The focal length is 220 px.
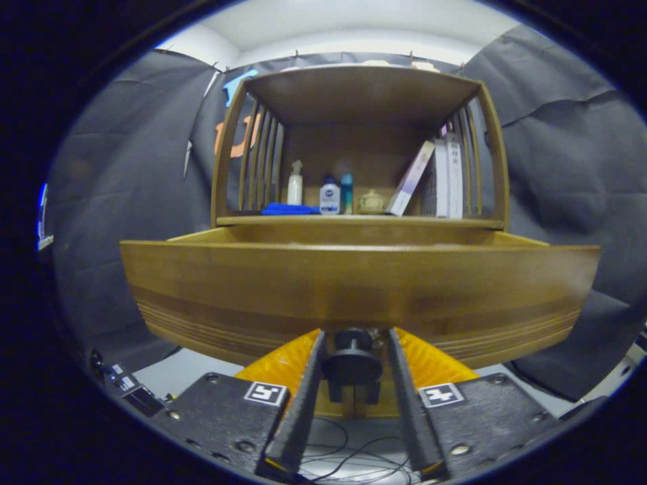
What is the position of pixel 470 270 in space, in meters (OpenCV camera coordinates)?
(0.094, 0.021, 0.116)

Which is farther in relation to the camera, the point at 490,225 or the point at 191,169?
the point at 191,169

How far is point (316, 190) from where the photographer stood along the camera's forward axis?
684mm

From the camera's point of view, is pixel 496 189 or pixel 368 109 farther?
pixel 368 109

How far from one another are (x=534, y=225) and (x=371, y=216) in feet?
2.69

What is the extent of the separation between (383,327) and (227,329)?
12.8 cm

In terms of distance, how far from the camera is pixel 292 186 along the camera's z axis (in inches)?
25.40

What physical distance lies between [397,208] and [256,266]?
431mm

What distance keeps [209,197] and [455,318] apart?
1.23 meters

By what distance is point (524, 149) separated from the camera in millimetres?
529

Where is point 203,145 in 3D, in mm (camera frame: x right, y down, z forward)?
(-745, -641, 1008)

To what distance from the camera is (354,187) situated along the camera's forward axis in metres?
0.66

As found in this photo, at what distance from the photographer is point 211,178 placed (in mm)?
1026

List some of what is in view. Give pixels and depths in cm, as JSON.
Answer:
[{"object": "dark round knob", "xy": [351, 364], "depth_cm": 10.5}, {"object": "cabinet", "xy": [360, 145], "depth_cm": 63.6}, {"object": "drawer", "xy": [357, 289], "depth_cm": 13.2}, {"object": "small pale jar", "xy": [371, 202], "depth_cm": 58.7}, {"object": "blue cloth", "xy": [288, 209], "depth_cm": 56.0}, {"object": "teal bottle", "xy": [346, 192], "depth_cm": 63.8}]

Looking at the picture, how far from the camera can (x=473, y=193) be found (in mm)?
421

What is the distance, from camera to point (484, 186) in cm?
82.5

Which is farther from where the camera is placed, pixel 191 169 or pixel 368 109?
pixel 191 169

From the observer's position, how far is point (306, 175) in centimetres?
68.1
